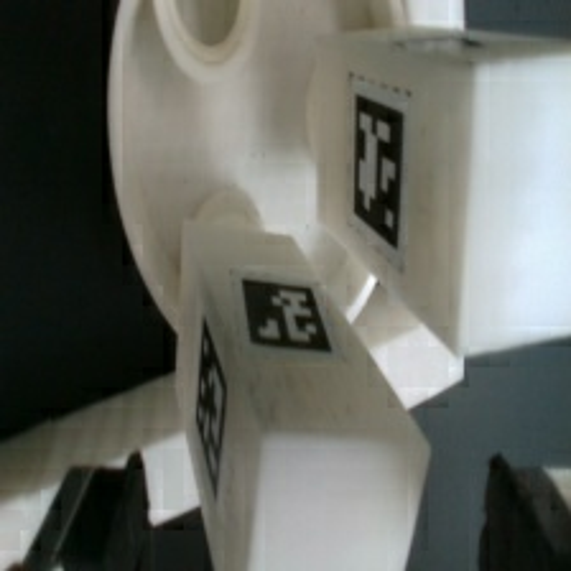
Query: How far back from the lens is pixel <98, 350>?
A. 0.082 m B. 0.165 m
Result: B
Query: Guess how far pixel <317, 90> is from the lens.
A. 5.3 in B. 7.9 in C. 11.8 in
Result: A
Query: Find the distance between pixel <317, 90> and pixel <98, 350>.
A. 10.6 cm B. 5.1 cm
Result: A
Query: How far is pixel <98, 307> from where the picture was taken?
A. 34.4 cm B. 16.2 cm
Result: B
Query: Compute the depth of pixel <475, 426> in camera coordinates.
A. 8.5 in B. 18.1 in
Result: A
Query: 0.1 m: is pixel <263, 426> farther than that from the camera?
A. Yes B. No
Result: B
